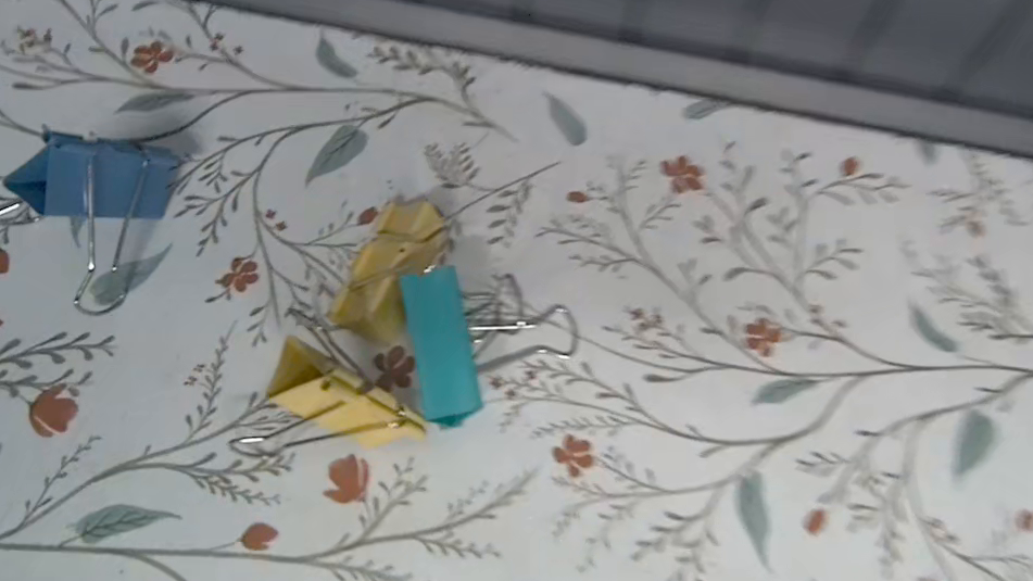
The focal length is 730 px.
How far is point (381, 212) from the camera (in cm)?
29.4
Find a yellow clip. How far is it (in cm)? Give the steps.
Position in the image: (404, 248)
Edge pixels: (360, 335), (425, 201)
Apparent size = sqrt((425 - 360)^2 + (335 - 201)^2) = 149 px
True size: about 5.3 cm
Depth = focal length * true size / apparent size = 730 * 5.3 / 149 = 26.0 cm
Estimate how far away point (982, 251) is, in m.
0.326
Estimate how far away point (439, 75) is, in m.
0.331
